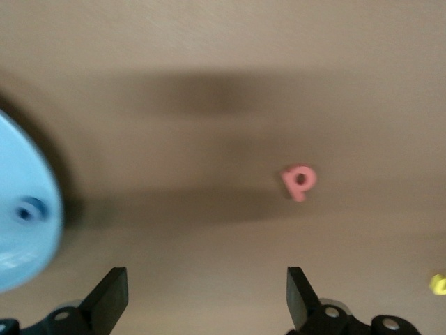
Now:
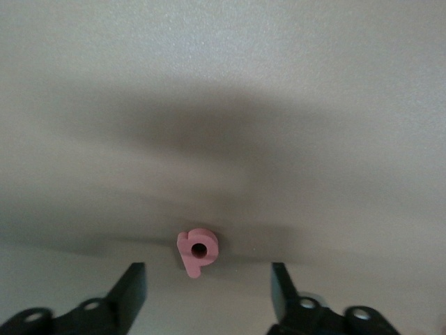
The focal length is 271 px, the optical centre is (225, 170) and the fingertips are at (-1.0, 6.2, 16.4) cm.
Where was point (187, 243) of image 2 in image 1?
[290, 174]
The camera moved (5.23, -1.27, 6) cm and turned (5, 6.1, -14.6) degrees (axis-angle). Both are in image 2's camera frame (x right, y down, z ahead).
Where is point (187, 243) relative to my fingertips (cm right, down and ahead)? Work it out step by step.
Same point in image 1: (290, 174)
Lens distortion: small
Without the rotation = (290, 174) rotated by (-5, -6.1, 14.6) degrees = (255, 210)
Shift in x = 255 - 187 = 68 px
Pixels from centre = 255 - 225 = 30 px
Depth = (focal length * move right - pixels from centre * move ahead) / shift = (271 * 5.23 - 30 * 6) / 68 = (1417.33 - 180) / 68 = 1237.33 / 68 = 18.2 cm
Right of the camera = (x - centre x) * depth / focal length = (187 - 225) * 18.2 / 271 = -2.6 cm
Down from the camera = (y - centre y) * depth / focal length = (243 - 170) * 18.2 / 271 = 4.9 cm
From the fingertips = (right, down, depth) - fingertips = (-2.6, 4.9, 18.2) - (-1.0, 6.2, 16.4) = (-1.6, -1.3, 1.8) cm
Between the fingers? no
